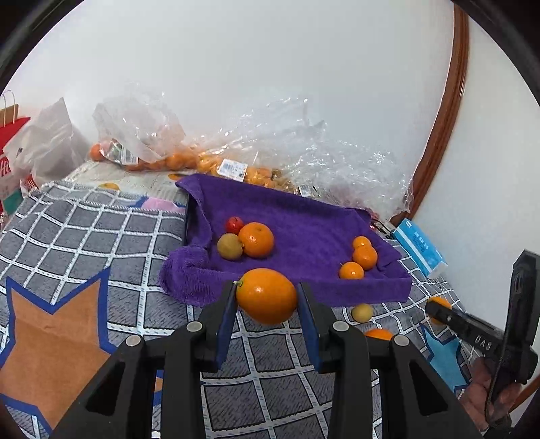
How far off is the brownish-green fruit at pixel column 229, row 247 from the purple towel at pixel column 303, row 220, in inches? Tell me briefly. About 7.7 in.
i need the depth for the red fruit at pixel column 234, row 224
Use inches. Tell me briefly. Maybe 9.7 in.
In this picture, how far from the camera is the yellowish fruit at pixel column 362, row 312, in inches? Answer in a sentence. That's 8.0 in.
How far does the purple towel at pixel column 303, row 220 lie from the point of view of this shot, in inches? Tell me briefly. 14.5 in or so.
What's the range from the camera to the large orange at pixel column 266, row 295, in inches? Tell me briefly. 4.1 in, roughly.
